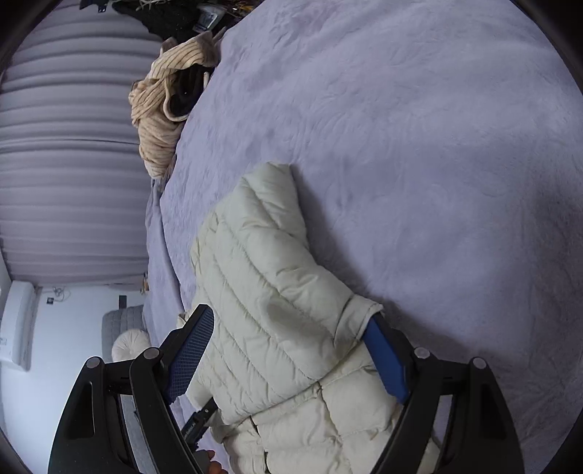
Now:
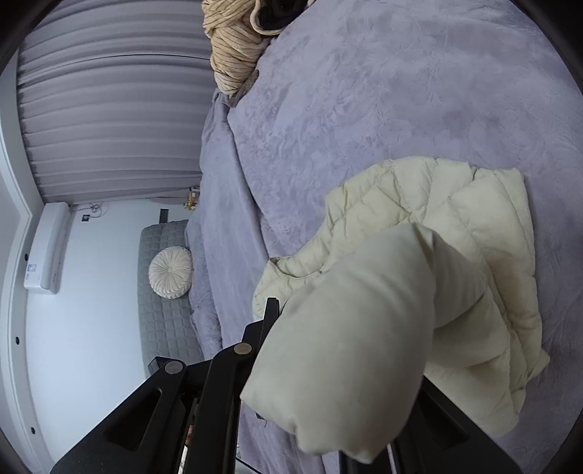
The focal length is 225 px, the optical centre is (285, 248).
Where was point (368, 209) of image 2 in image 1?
[208, 248]
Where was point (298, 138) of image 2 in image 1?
[191, 209]
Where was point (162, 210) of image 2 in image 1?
[121, 297]
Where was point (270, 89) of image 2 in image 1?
[181, 171]
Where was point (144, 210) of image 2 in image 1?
[104, 297]
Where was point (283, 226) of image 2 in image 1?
[187, 286]
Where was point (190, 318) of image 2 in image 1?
hidden
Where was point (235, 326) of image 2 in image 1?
hidden
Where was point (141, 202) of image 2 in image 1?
[100, 289]
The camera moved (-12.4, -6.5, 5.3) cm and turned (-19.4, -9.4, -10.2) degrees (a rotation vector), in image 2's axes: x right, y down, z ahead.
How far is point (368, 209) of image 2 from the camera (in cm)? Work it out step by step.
Match in image 1: (208, 248)
Lens distortion: too large to triangulate
Depth ~ 20.6 cm
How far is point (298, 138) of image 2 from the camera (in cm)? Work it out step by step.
Match in image 1: (191, 209)
Lens distortion: too large to triangulate
Depth ~ 36.2 cm
